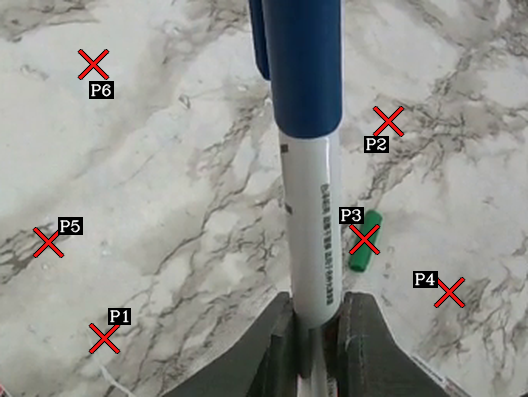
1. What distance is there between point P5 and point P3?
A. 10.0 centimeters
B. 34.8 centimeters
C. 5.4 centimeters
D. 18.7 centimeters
D
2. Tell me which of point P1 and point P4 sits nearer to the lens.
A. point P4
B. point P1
B
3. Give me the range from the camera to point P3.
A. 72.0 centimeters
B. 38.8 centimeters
B
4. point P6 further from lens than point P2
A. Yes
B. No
B
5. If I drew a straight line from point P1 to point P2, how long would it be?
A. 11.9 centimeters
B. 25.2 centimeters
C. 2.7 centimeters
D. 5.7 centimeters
B
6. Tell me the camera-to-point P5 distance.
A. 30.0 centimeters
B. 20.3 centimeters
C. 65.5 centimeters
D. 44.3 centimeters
A
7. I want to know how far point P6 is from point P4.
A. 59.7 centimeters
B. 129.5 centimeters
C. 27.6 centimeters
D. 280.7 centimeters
C
